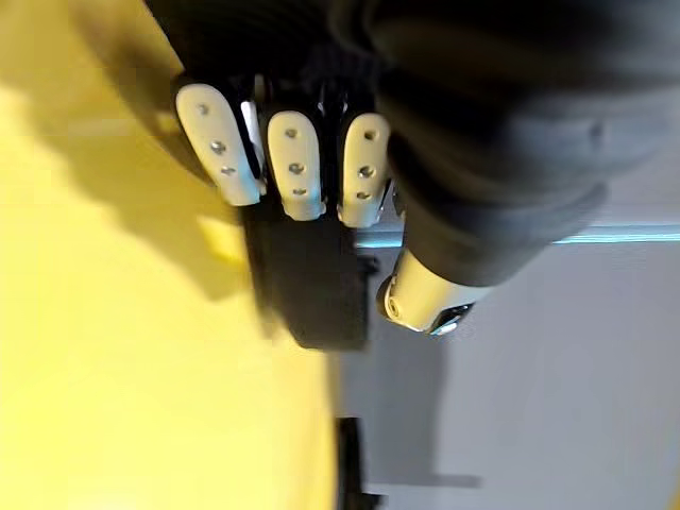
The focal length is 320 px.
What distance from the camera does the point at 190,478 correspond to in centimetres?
8.9

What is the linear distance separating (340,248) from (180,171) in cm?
5.3

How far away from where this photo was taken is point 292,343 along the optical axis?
0.482 ft

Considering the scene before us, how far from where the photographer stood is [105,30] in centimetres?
6.4

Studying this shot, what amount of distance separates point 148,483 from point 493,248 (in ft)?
0.299

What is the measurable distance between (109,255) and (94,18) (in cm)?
4.6

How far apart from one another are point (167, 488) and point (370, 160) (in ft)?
0.316

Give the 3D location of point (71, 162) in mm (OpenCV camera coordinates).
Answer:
(-50, -19, 58)

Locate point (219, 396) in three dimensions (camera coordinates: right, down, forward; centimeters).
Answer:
(-4.0, 4.1, 9.9)

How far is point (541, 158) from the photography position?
4.9 cm

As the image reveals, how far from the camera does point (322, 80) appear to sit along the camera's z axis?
0.231ft

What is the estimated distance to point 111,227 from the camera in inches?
2.50

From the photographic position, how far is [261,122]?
2.92 inches

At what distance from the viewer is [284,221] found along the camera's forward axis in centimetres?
10.5

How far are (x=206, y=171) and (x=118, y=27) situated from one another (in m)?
0.032

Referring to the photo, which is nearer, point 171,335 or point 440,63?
point 440,63

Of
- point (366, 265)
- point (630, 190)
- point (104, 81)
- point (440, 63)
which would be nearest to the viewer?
point (440, 63)

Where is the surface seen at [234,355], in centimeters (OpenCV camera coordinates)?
(-3.7, 3.0, 10.5)

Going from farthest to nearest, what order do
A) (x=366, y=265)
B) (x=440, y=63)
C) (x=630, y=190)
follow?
1. (x=630, y=190)
2. (x=366, y=265)
3. (x=440, y=63)

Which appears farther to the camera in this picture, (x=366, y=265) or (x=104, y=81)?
(x=366, y=265)

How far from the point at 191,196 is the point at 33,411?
0.055m

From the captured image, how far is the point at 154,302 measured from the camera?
0.238 ft

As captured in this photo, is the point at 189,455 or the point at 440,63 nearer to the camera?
the point at 440,63
